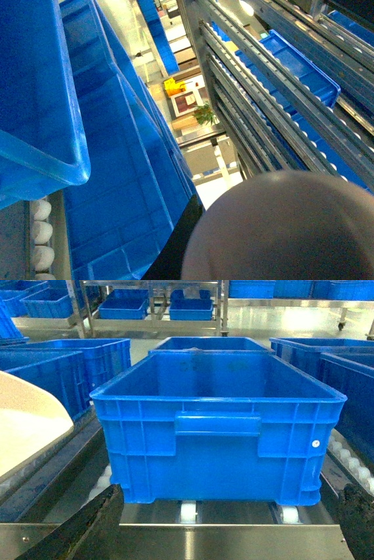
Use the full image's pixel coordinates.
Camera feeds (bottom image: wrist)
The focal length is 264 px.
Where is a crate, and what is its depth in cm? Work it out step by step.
Position in the image: (216, 433)
Edges: (101, 424), (333, 428)
Span in the image = √((333 − 101)² + (428 − 424)²) = 232 px
Real span ≈ 29.6 cm
Depth = focal length × real span / span in the image = 264 × 29.6 / 232 = 33.7 cm
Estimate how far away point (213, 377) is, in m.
0.723
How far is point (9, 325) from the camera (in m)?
1.029
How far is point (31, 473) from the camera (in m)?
0.479
